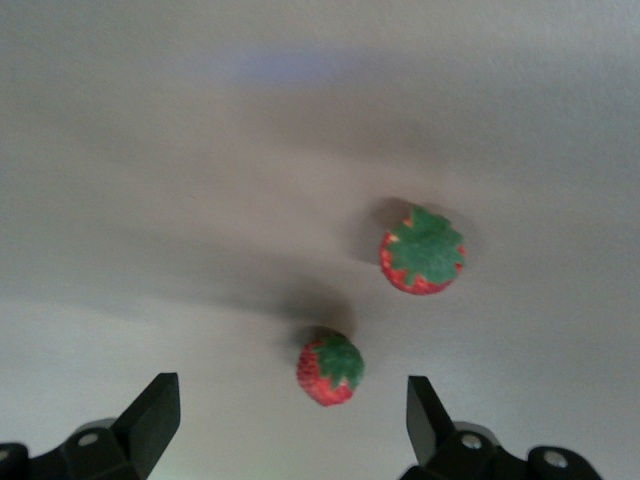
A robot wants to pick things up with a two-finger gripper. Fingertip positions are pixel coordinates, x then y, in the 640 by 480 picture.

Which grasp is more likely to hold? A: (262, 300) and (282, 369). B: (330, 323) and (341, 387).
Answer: B

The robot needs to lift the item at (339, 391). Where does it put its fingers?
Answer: [[275, 354], [384, 359]]

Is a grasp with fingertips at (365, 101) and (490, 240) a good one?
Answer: No

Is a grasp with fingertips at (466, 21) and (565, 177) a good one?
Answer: No

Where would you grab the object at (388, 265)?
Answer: [[351, 253], [484, 216]]

